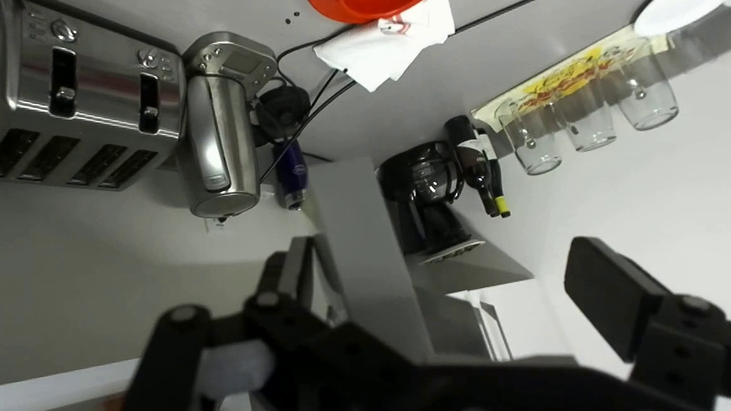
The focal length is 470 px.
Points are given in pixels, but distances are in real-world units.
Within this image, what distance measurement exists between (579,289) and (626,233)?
3.665ft

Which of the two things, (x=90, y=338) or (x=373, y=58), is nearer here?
(x=90, y=338)

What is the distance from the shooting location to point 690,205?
107.4 centimetres

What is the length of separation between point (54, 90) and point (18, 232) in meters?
0.289

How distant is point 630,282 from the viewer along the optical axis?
131 mm

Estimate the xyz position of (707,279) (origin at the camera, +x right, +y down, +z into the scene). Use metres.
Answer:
(0.741, 0.161, 1.044)

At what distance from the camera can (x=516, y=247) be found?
1.248 m

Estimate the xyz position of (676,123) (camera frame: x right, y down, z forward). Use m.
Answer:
(0.719, -0.191, 1.104)

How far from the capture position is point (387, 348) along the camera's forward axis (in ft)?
0.302

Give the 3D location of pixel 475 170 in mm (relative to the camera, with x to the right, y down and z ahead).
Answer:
(279, -89, 1197)

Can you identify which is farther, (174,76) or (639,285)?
(174,76)

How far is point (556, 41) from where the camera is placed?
103.9cm

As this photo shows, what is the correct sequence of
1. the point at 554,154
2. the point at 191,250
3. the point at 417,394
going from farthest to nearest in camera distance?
the point at 554,154
the point at 191,250
the point at 417,394

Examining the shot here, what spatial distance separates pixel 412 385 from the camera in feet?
0.271

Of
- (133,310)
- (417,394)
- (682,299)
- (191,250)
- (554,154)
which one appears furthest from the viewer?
(554,154)

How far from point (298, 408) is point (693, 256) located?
3.976 feet

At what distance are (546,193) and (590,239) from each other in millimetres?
1146

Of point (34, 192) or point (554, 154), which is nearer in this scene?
point (34, 192)

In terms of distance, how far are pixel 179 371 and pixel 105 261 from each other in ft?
2.731

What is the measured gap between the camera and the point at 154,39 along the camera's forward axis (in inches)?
28.63

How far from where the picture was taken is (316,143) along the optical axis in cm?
120.0

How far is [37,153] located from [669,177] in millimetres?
1238

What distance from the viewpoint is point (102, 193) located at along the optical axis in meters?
0.841
